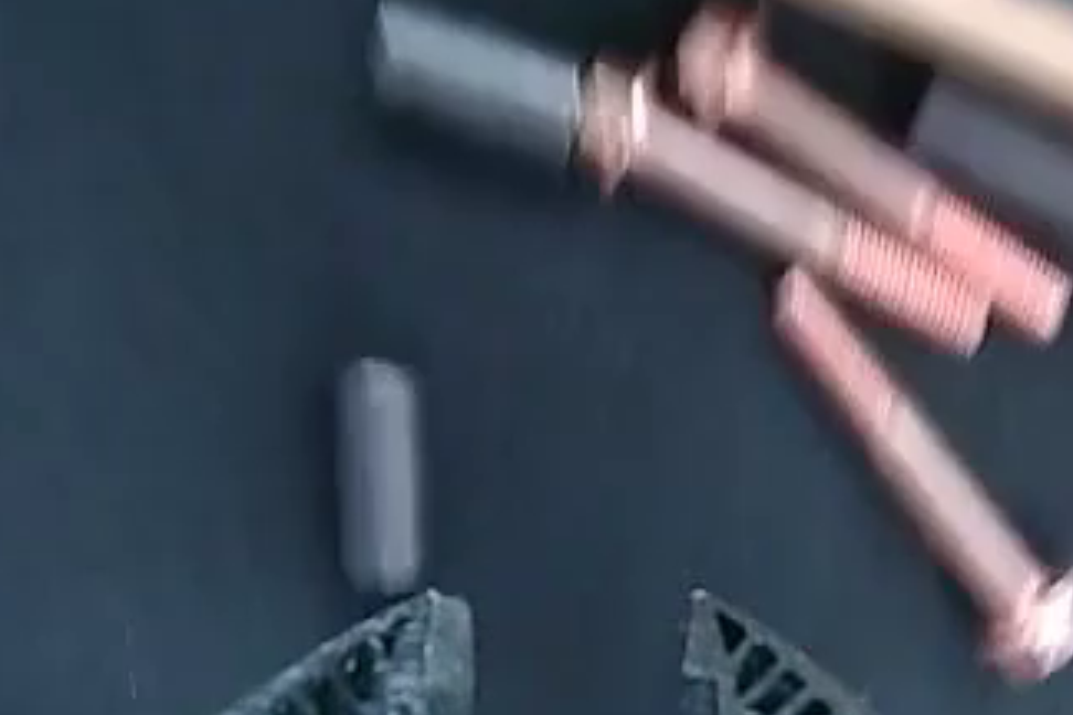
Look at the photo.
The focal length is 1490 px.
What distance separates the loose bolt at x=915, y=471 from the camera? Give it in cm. Around 25.3 centimeters
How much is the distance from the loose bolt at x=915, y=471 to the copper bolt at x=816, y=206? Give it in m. Around 0.048 meters
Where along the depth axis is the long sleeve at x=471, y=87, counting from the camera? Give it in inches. Around 9.6 inches
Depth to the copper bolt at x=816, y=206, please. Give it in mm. Around 246 millimeters
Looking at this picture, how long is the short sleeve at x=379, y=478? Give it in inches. Around 1.7 inches
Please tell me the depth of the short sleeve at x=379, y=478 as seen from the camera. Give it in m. Around 0.262 meters
